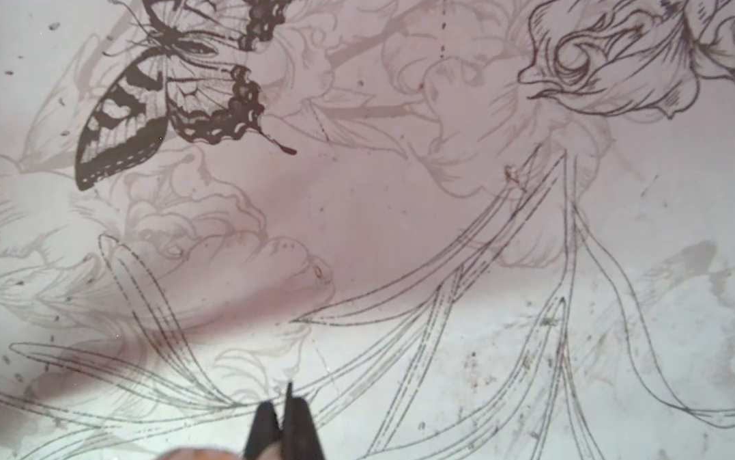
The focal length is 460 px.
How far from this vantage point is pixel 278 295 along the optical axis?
0.461 feet

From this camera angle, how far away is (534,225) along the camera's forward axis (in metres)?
0.151

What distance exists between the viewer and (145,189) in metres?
0.129

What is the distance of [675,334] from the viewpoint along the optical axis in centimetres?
16.3

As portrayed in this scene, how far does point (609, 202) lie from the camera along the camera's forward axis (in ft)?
0.506

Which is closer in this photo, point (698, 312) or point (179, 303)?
point (179, 303)

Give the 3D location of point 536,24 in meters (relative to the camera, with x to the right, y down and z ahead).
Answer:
(0.049, -0.058, 0.144)

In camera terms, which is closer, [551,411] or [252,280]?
[252,280]

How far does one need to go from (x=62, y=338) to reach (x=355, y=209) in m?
0.096

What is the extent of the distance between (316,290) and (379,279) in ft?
0.063

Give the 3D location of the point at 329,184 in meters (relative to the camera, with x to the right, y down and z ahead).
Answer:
(-0.012, -0.013, 0.139)

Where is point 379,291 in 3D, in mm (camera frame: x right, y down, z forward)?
(2, 17, 146)

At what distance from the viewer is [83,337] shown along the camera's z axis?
0.131 metres

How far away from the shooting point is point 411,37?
0.452 feet

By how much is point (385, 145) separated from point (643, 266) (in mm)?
83

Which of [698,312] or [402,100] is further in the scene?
[698,312]

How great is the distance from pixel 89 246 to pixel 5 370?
44 mm

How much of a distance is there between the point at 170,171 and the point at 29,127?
0.149ft

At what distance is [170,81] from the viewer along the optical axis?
0.127 metres

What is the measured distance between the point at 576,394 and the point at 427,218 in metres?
0.066

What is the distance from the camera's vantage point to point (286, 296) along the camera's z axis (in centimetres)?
14.1
